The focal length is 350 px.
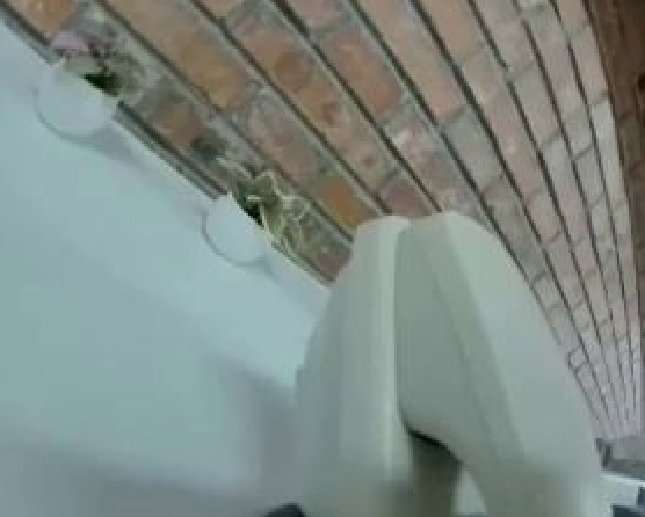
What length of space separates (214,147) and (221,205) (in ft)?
0.375

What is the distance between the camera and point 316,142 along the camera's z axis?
407mm

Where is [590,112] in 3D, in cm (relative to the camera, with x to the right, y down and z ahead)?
(38.6, -25.4, 43.5)

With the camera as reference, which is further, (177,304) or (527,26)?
(527,26)

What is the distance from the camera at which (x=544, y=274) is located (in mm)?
576

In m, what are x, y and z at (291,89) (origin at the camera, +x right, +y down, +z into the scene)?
(-0.039, -0.175, 0.377)

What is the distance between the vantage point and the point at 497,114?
16.63 inches

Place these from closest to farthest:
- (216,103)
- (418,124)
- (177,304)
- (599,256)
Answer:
1. (177,304)
2. (216,103)
3. (418,124)
4. (599,256)

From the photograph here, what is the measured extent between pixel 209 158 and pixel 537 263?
1.761 feet

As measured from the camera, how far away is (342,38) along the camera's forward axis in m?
0.361

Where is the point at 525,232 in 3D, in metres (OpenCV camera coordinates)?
(0.327, -0.055, 0.520)

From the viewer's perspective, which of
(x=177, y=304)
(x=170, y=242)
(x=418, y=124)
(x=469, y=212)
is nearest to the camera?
(x=177, y=304)

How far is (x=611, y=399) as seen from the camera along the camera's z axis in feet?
3.307

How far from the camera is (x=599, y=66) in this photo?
0.402 m

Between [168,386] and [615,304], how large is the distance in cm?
97.2

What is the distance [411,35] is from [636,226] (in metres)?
0.626

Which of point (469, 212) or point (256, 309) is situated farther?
point (469, 212)

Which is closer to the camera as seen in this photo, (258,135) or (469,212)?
(258,135)

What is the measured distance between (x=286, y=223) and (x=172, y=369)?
0.534 ft

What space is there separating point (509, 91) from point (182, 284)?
1.427ft

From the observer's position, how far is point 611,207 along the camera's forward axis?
20.88 inches

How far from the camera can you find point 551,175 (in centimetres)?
47.8

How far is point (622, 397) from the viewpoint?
1.035 metres
